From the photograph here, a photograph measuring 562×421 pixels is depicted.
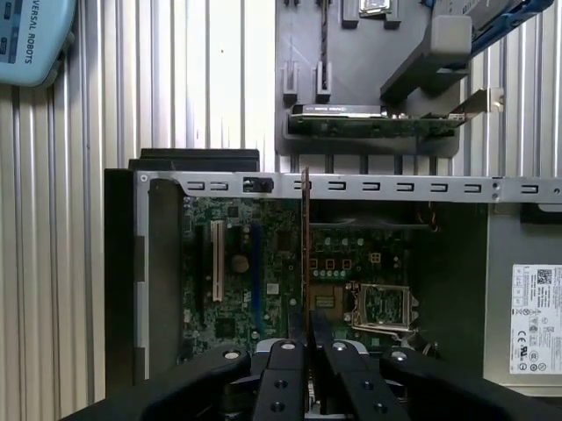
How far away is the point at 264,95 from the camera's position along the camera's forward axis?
1.276 feet

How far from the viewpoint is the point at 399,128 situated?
336 mm

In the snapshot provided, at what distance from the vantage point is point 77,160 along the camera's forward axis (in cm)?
39.2

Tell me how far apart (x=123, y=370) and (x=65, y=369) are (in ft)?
0.771

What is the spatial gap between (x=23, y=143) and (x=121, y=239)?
271mm

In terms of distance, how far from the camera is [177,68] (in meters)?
0.388

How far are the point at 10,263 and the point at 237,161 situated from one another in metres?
0.335

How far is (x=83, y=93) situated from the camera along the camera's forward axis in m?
0.389

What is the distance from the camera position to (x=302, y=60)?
38.3 centimetres

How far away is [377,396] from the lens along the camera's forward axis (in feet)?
0.272

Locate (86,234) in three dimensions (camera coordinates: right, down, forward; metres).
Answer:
(-0.223, 0.023, 0.394)

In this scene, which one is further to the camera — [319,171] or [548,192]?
[319,171]

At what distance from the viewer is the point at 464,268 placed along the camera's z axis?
269 millimetres

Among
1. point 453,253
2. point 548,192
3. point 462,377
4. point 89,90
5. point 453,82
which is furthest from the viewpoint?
point 89,90

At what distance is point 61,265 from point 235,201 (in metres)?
0.217

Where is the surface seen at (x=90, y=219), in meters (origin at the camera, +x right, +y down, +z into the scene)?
(-0.218, 0.006, 0.394)

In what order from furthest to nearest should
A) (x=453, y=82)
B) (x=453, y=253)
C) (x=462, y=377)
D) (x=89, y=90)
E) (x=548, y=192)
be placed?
(x=89, y=90), (x=453, y=82), (x=453, y=253), (x=548, y=192), (x=462, y=377)

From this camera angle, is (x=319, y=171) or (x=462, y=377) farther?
(x=319, y=171)

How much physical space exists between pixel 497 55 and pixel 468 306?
11.73 inches

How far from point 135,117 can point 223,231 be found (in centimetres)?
16.4

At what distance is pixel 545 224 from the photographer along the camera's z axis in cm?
23.8

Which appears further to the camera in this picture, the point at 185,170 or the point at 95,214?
the point at 95,214

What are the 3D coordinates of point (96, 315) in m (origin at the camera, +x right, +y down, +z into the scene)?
(-0.213, 0.117, 0.396)
